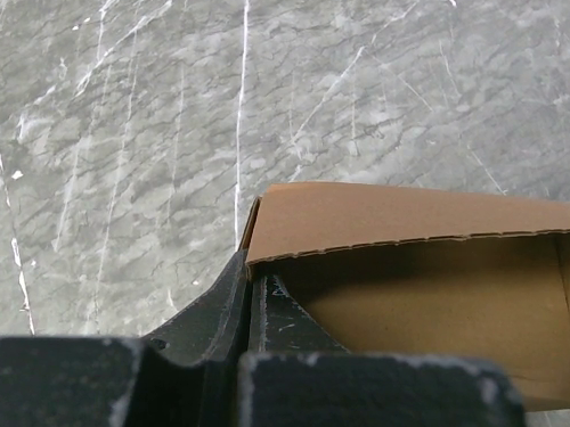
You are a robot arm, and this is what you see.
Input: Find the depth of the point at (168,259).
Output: 25.7 centimetres
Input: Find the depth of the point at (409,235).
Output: 10.8 centimetres
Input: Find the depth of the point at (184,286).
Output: 25.1 centimetres
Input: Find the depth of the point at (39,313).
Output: 24.4 centimetres
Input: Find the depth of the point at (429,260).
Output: 15.0 centimetres
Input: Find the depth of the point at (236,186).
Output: 27.5 centimetres
